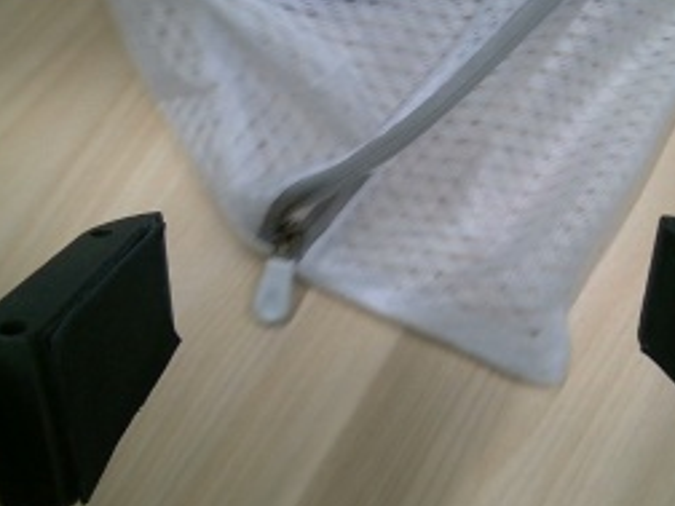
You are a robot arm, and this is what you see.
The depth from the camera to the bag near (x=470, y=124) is 19.0 cm.
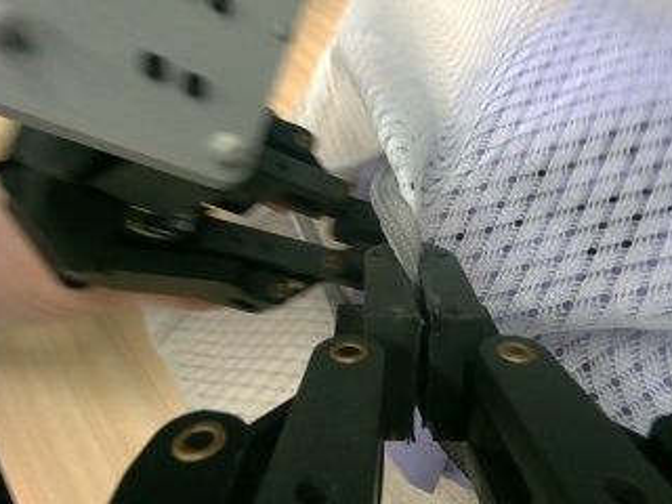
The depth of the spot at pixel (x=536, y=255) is 15.3 cm.
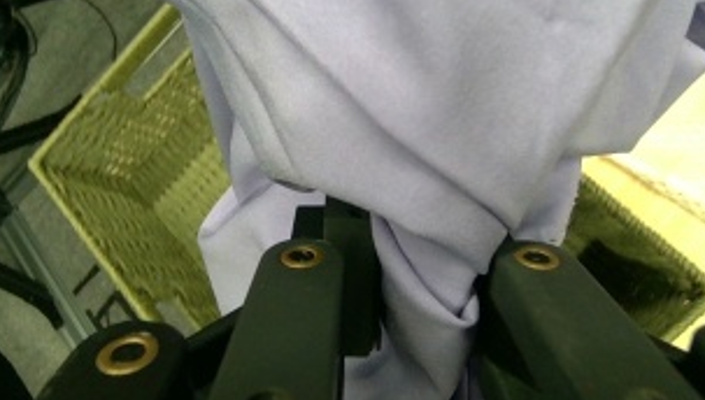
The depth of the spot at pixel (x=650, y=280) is 31.2 cm.
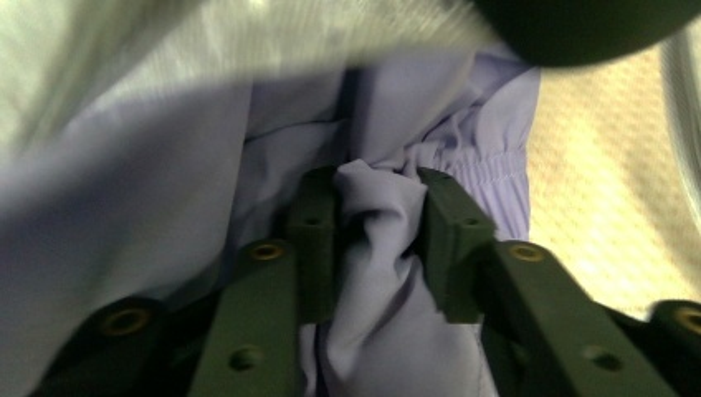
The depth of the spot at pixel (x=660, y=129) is 15.4 cm.
